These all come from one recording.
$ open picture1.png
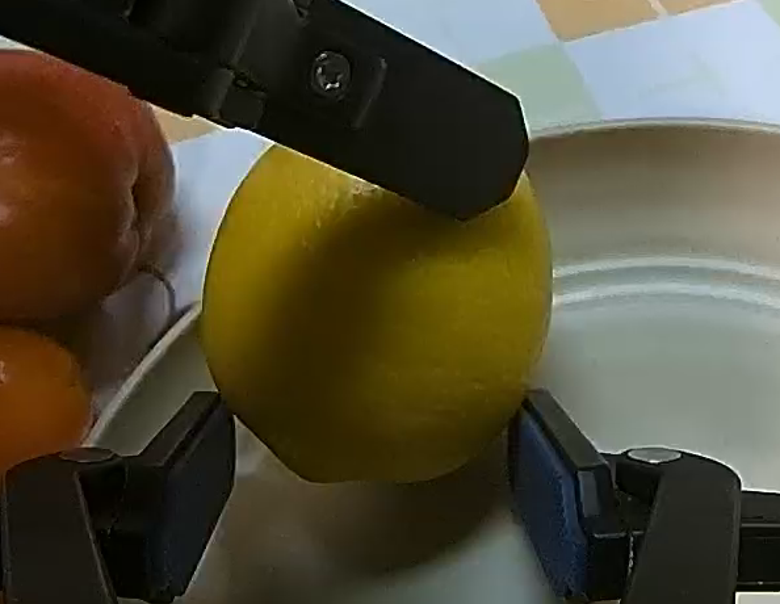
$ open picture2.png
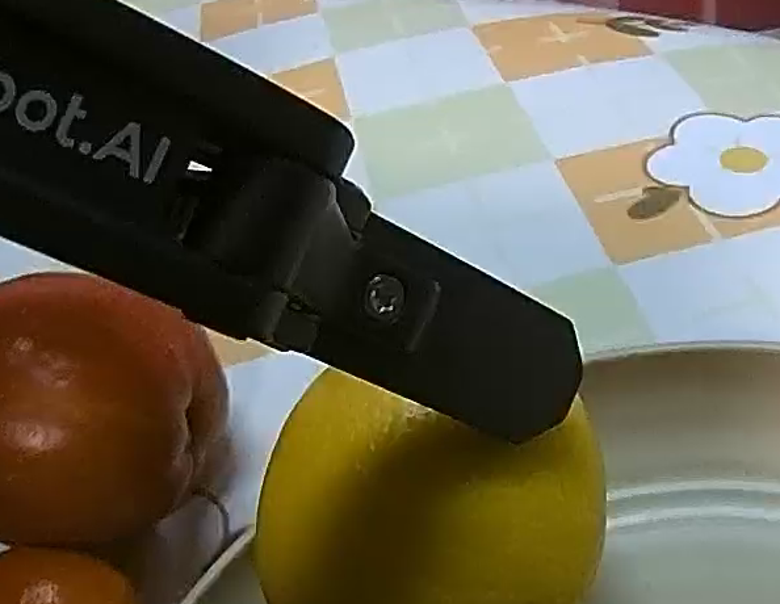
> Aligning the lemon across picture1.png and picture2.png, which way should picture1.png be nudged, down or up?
Down.
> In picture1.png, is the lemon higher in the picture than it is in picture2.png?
Yes.
